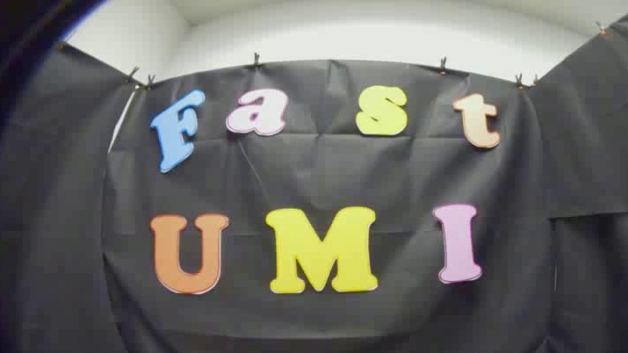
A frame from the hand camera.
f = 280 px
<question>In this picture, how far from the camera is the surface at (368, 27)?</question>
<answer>Looking through the camera, the surface at (368, 27) is about 55 inches away.</answer>
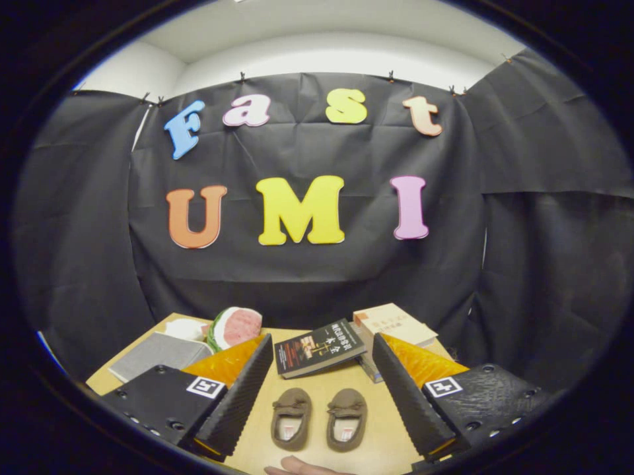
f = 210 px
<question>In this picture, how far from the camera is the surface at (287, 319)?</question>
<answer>Looking through the camera, the surface at (287, 319) is about 35 inches away.</answer>
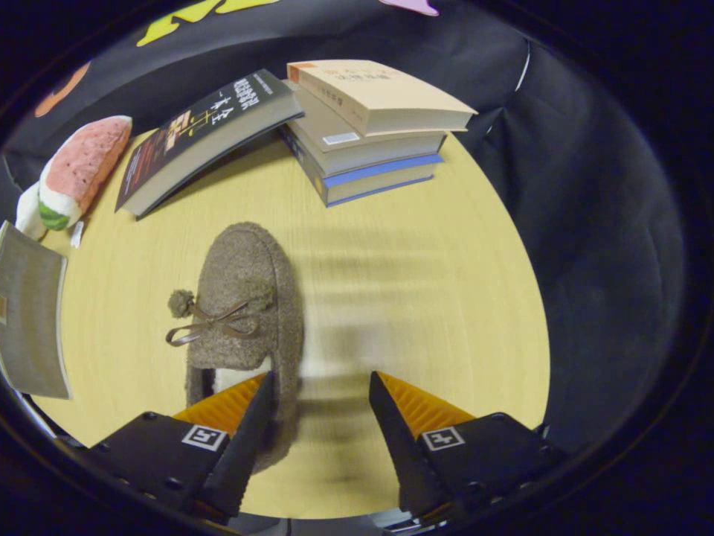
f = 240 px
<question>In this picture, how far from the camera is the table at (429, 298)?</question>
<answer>Looking through the camera, the table at (429, 298) is about 9 inches away.</answer>
